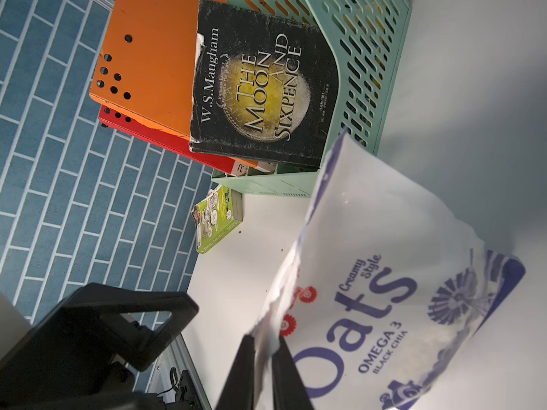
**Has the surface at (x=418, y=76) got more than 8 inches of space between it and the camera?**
Yep.

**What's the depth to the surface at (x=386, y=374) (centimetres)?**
14.8 centimetres.

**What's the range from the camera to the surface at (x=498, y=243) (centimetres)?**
20.4 centimetres.

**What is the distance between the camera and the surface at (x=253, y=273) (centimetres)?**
44.5 centimetres.

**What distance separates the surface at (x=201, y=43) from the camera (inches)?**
10.0 inches.

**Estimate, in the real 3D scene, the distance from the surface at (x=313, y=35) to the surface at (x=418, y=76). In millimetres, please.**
139 millimetres.

